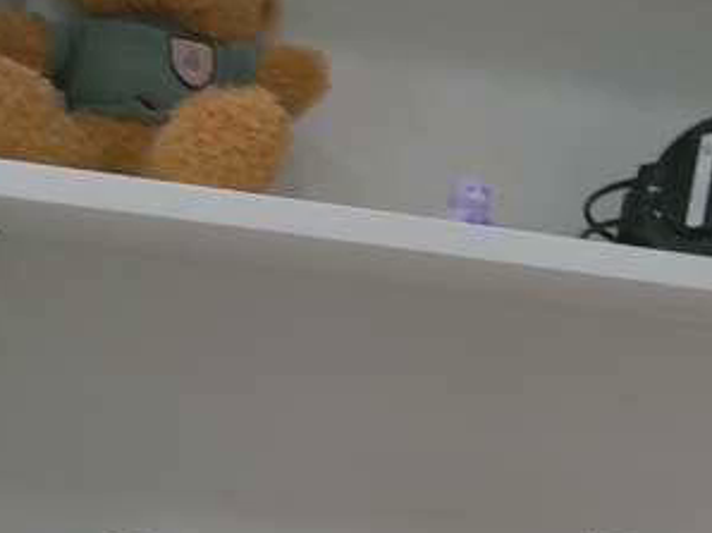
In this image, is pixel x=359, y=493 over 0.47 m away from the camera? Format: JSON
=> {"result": true}
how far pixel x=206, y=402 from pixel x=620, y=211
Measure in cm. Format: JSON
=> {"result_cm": 34.8}
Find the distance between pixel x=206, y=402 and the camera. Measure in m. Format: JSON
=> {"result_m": 0.697}
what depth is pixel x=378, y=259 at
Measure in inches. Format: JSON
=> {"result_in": 21.3}
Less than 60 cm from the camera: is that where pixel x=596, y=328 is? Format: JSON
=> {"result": false}
